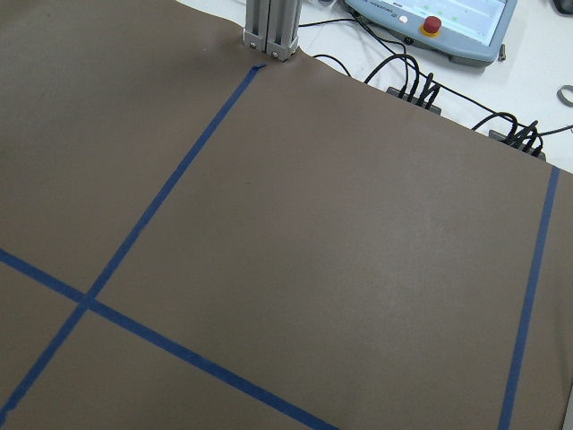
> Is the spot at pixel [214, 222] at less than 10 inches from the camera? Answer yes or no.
No.
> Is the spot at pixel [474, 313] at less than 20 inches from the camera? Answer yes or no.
Yes.
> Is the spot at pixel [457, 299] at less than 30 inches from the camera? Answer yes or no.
Yes.
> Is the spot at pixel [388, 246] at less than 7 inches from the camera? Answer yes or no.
No.
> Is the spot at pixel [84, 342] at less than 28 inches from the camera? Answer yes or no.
Yes.
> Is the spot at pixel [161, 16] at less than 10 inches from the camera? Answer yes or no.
No.
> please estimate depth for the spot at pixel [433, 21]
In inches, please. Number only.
28.0
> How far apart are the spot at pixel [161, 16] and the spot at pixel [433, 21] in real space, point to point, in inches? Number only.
17.8
